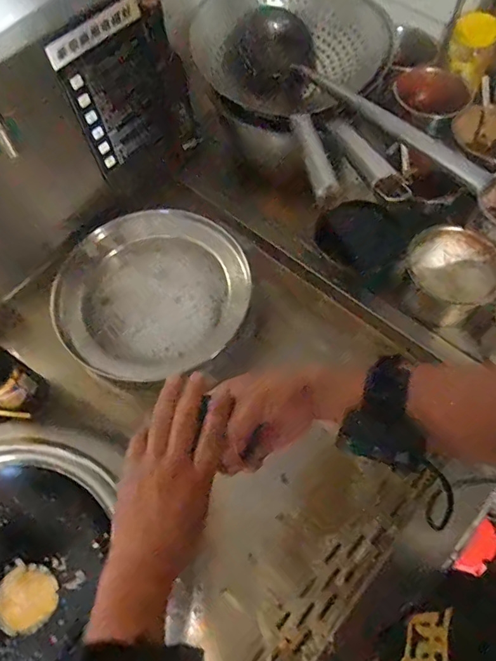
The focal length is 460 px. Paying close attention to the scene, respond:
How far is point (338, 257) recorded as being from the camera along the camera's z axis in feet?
2.50

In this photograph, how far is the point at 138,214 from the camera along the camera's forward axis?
796 mm

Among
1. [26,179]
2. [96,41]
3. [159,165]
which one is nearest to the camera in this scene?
[96,41]

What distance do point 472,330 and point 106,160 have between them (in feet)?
2.08

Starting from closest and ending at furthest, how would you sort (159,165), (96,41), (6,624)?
(6,624)
(96,41)
(159,165)

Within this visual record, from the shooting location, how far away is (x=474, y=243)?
2.281 ft

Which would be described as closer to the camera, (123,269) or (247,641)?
(247,641)

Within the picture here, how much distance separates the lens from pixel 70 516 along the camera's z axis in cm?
61.4

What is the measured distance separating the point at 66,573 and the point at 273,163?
0.68 meters

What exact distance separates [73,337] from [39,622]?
1.243ft

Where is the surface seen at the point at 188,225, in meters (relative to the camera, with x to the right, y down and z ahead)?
(-0.104, -0.181, 0.800)

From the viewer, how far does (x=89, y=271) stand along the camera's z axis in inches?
31.06

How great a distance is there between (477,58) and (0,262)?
3.054 feet

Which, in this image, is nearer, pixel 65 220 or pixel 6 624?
pixel 6 624

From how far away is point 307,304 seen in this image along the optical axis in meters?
0.81

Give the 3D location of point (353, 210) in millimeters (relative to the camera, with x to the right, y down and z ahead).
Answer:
(169, -192, 742)

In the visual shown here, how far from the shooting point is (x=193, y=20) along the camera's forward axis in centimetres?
79.1

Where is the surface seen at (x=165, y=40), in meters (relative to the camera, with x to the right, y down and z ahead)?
(-0.130, -0.458, 0.732)

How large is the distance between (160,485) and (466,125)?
2.811 feet

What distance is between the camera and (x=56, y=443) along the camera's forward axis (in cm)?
61.9

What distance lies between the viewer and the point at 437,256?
29.01 inches

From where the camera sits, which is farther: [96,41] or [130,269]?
[130,269]

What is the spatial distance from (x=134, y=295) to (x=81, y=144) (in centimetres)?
25.4
